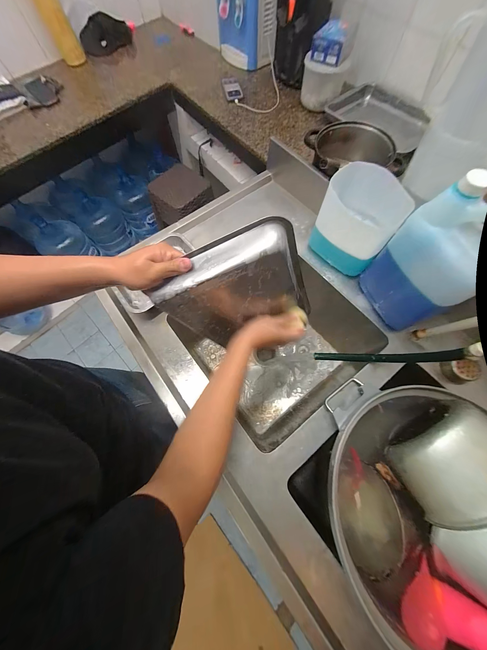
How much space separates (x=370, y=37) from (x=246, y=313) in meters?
1.215

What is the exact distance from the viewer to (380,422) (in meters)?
0.543

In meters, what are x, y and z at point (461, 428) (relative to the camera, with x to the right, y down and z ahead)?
(0.384, 0.182, 0.381)

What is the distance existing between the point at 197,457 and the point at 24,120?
5.481 feet

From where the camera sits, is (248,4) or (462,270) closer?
(462,270)

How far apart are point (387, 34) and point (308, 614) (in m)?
1.683

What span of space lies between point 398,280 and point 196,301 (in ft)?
1.509

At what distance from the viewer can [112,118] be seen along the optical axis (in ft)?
3.334

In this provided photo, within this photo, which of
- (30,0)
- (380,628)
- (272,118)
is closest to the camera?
(380,628)

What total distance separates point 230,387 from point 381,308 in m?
0.458

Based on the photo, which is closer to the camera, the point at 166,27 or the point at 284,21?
the point at 284,21

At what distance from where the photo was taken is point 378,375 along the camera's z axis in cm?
54.8

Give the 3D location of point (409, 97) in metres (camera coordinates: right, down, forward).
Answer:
(0.668, -0.911, 0.868)

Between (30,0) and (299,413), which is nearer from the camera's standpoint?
(299,413)

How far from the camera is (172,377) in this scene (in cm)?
56.2

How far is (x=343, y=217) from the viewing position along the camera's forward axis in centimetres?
52.7

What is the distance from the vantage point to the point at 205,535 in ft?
3.795

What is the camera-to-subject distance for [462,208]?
363mm

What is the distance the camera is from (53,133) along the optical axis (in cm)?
96.6

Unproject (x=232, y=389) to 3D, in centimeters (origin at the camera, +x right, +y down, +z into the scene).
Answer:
(-2.0, 11.9, 39.7)

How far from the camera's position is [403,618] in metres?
0.392

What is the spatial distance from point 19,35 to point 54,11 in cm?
27.4

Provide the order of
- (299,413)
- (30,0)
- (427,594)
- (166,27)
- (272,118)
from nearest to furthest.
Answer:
1. (427,594)
2. (299,413)
3. (272,118)
4. (30,0)
5. (166,27)
